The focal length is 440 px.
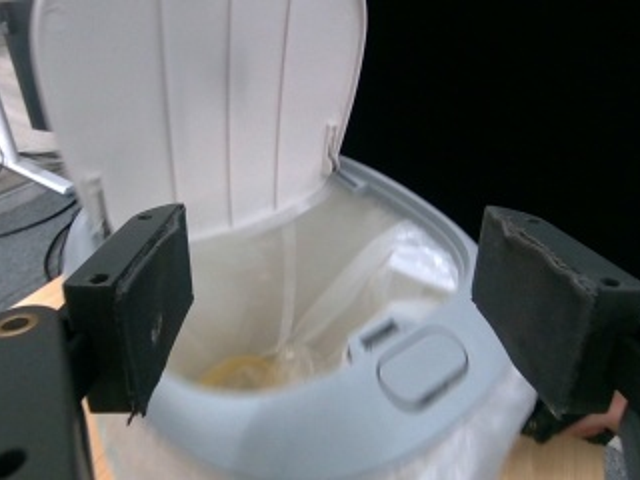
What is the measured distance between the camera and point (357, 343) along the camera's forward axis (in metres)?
0.17

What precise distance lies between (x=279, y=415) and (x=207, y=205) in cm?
13.7

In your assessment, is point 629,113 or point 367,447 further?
point 629,113

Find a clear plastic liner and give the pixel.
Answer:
(353, 271)

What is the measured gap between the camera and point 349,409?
14.9 centimetres

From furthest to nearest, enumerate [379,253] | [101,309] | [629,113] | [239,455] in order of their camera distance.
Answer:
1. [629,113]
2. [379,253]
3. [239,455]
4. [101,309]

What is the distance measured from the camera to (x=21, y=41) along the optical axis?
5.294ft

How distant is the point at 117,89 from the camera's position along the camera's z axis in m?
0.18

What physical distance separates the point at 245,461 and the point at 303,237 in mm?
170

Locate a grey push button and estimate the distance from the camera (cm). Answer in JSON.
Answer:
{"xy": [423, 365], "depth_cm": 16.8}

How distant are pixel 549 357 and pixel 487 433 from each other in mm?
104

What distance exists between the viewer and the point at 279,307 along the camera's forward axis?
303 mm

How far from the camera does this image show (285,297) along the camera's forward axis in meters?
0.30

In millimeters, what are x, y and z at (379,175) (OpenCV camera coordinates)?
(37, -41, 277)

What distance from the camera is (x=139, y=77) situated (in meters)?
0.18

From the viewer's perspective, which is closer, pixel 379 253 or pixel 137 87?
pixel 137 87

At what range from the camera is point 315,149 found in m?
0.27

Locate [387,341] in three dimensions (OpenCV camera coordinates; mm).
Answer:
(27, 40, 175)
